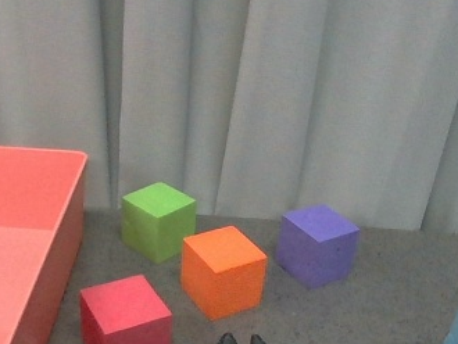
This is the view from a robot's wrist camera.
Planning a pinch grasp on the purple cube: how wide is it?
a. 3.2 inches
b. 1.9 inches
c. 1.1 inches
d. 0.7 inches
a
